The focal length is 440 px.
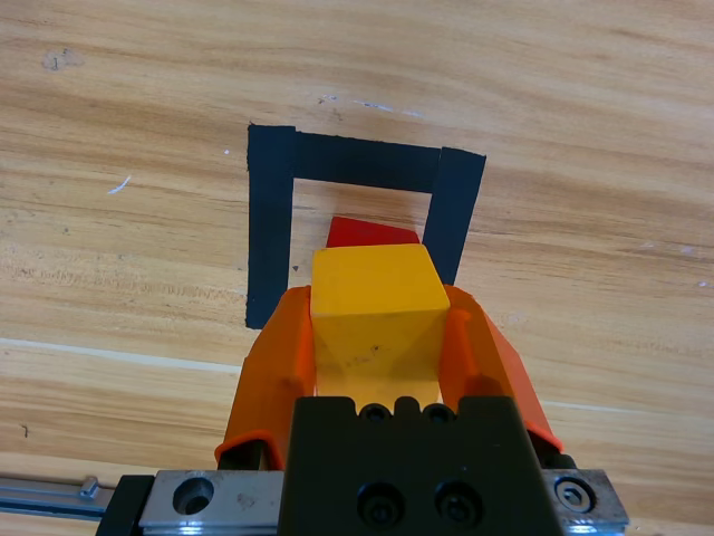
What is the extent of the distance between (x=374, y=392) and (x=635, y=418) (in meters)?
0.20

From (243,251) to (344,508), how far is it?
0.16 meters

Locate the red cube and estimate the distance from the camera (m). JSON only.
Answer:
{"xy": [370, 232], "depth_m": 0.199}

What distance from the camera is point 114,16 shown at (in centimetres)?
16.7

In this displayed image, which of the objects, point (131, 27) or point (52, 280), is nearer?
point (131, 27)

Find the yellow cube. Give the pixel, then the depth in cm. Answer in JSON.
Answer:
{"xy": [370, 307], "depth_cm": 12.7}

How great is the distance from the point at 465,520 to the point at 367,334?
0.07 m

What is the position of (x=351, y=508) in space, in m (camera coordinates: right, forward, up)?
(-0.001, 0.064, -0.034)

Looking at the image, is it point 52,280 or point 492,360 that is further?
point 52,280

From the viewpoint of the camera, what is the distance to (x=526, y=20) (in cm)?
16.4

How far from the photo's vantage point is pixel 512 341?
0.23 metres

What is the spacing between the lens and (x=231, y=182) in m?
0.20

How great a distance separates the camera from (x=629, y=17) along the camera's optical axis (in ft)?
0.54

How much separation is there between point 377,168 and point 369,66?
0.04 meters

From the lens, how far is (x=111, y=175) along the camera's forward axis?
195 mm

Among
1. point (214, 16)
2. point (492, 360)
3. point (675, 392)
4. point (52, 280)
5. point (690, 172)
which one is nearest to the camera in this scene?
point (492, 360)

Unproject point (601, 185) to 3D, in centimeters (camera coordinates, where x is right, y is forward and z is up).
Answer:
(10.8, 19.2, 4.0)

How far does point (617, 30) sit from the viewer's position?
6.49 inches

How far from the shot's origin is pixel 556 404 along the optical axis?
9.80 inches
